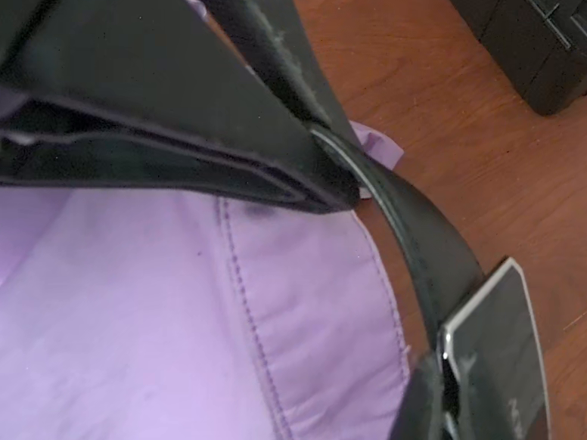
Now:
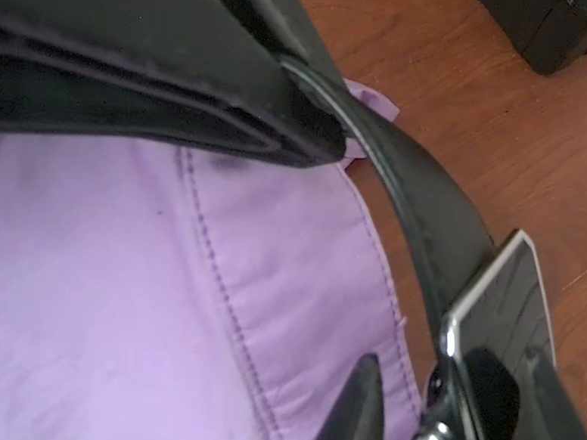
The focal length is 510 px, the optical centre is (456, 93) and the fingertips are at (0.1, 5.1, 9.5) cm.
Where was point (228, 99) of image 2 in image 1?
[268, 162]
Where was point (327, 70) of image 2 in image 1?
[344, 131]
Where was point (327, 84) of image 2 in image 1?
[346, 145]
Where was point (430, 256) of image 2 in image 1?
[431, 293]
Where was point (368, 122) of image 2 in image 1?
[379, 176]
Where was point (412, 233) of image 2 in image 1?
[416, 273]
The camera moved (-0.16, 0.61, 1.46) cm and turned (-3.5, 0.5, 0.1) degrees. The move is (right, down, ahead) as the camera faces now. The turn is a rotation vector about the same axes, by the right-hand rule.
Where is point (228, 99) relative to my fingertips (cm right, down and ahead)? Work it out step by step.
In image 1: (268, 162)
Lens distortion: small, but non-square pixels can throw off triangulation
Estimated depth ≈ 7.9 cm
Right of the camera = (x − centre x) × depth / focal length = (228 − 456) × 7.9 / 510 = -3.5 cm
Down from the camera = (y − centre y) × depth / focal length = (99 − 93) × 7.9 / 510 = 0.1 cm
From the fingertips = (right, down, depth) − fingertips = (-3.5, 0.1, 7.9) − (0.1, 5.1, 9.5) = (-3.6, -5.0, -1.6) cm
Between the fingers? no
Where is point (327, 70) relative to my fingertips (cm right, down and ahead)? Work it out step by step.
In image 1: (344, 131)
Lens distortion: small, but non-square pixels can throw off triangulation
Estimated depth ≈ 9.5 cm
Right of the camera = (x − centre x) × depth / focal length = (327 − 456) × 9.5 / 510 = -2.4 cm
Down from the camera = (y − centre y) × depth / focal length = (70 − 93) × 9.5 / 510 = -0.4 cm
From the fingertips = (right, down, depth) − fingertips = (-2.4, -0.4, 9.5) − (0.1, 5.1, 9.5) = (-2.5, -5.5, 0.0) cm
Between the fingers? no
